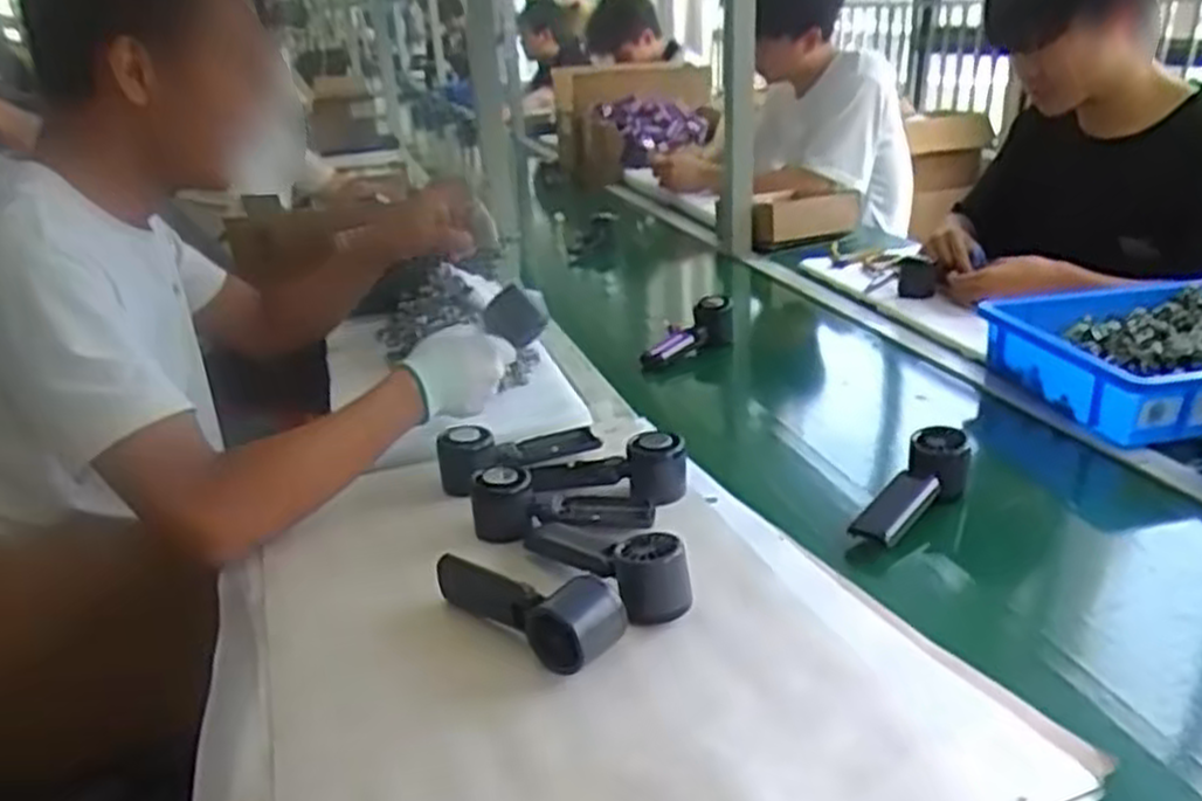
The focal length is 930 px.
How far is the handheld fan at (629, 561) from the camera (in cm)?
76.2
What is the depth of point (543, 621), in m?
0.692
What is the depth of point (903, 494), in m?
0.842
